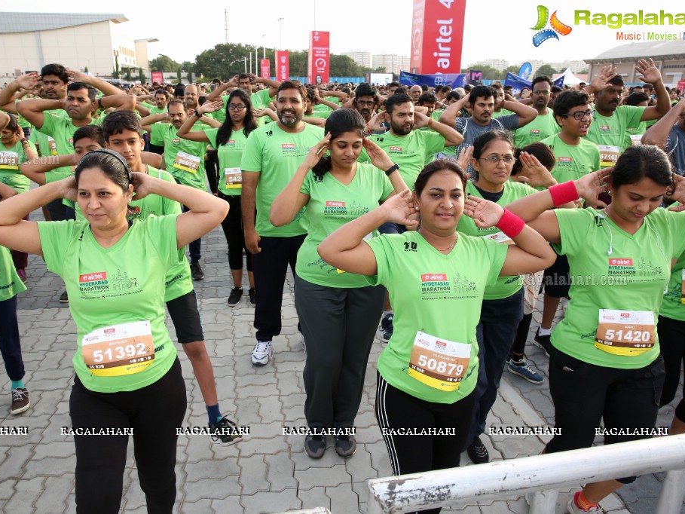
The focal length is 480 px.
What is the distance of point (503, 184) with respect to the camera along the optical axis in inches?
123

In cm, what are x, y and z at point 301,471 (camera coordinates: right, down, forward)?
(-27, 141, 316)

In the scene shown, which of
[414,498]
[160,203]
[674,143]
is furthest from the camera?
[674,143]

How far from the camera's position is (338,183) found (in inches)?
121

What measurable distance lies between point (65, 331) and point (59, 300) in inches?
37.1

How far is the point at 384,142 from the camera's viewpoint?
4752mm

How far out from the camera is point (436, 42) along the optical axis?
1736 cm

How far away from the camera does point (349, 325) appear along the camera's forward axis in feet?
10.2

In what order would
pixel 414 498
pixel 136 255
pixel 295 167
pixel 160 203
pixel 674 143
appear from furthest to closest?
pixel 674 143, pixel 295 167, pixel 160 203, pixel 136 255, pixel 414 498

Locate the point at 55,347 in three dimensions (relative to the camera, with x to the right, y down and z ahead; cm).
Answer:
(-284, 89, 466)

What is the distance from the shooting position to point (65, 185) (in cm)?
219

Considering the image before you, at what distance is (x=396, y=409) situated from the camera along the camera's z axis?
225 cm

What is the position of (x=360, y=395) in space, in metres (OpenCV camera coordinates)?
(0.12, 0.95, 3.30)

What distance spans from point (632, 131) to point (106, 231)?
679 centimetres

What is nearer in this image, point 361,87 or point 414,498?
point 414,498

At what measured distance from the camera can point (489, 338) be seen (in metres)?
3.07

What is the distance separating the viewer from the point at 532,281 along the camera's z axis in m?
3.67

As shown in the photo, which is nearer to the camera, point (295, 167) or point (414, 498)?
point (414, 498)

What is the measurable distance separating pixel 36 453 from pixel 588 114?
16.7 ft

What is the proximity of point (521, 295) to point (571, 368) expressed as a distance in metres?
0.69

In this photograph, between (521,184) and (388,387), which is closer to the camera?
(388,387)

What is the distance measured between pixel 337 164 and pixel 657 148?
1.71 meters

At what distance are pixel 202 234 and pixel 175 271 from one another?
935 millimetres
